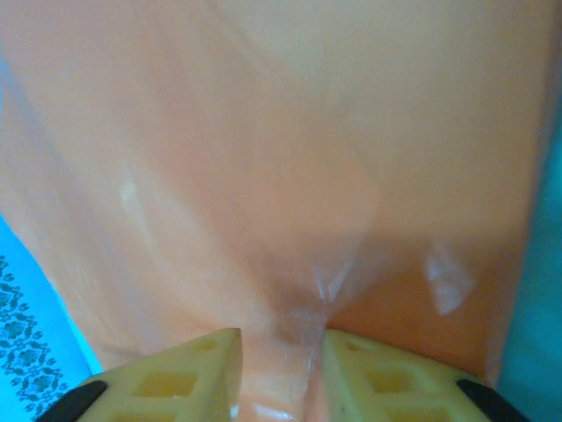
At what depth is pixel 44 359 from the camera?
614 millimetres

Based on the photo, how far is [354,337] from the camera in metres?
0.083

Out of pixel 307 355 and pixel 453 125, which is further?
pixel 307 355

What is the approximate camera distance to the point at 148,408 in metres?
0.058

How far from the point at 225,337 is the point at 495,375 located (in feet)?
0.188

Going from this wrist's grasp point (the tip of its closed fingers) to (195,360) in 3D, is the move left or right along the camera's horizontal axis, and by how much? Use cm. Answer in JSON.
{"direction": "left", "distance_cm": 1.9}

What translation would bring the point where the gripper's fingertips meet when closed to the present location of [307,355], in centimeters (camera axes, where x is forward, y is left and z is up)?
(1.3, -0.8, -0.8)

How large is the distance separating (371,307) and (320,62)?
0.181ft

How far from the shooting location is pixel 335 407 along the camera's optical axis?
0.077 metres

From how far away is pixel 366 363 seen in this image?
2.77 inches

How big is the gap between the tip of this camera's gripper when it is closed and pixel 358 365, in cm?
2.9

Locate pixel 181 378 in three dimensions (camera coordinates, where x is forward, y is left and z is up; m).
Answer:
(0.071, 0.021, -0.034)

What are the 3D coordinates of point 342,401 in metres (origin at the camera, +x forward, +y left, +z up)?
(0.069, -0.012, -0.037)

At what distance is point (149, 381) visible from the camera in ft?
0.222

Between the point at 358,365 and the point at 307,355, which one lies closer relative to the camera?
the point at 358,365

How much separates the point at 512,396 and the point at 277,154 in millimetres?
69

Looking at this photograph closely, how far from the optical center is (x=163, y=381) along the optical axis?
2.78 inches

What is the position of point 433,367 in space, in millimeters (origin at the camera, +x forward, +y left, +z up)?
(68, -30, -30)

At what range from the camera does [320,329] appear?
9.7 centimetres

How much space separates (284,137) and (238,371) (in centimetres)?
5.9

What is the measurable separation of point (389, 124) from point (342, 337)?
50 millimetres

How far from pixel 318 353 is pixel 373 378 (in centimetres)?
3.5

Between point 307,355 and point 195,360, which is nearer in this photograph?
point 195,360

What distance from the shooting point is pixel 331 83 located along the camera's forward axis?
0.068m
